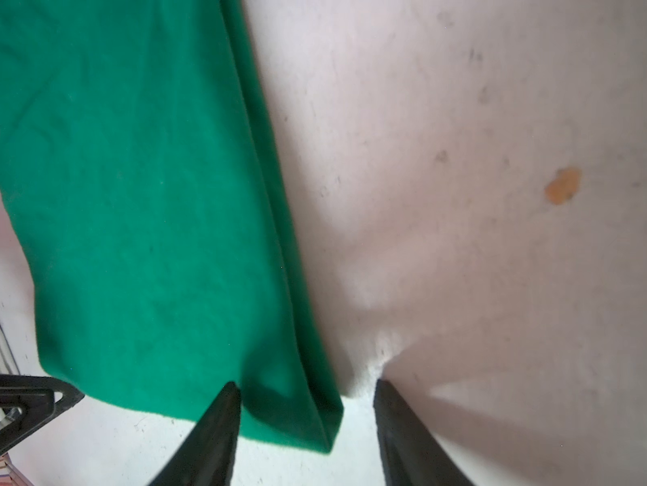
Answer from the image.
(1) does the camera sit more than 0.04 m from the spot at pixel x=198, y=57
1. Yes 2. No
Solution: 1
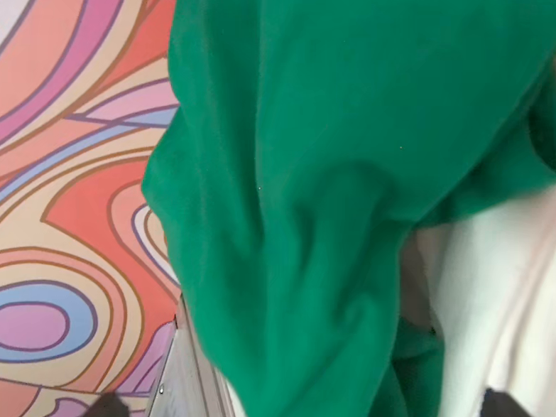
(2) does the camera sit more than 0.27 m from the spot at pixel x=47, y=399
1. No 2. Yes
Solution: 2
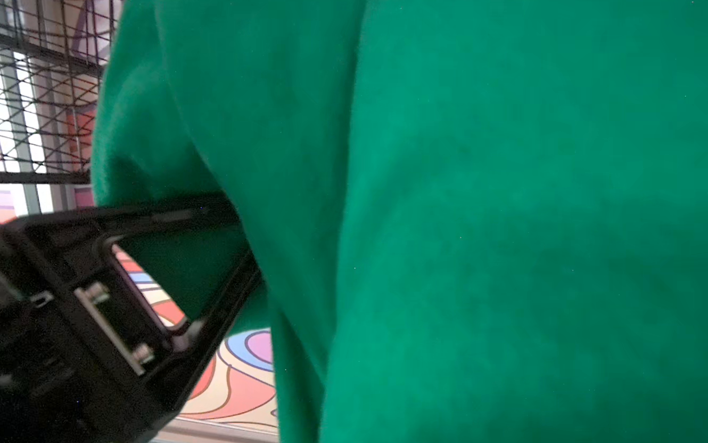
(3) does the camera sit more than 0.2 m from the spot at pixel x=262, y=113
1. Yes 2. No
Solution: 2
